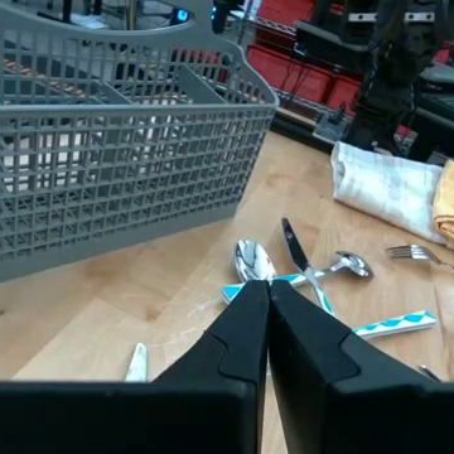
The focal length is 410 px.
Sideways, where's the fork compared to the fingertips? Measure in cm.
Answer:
right 20.7
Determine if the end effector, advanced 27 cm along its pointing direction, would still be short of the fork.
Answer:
Yep.
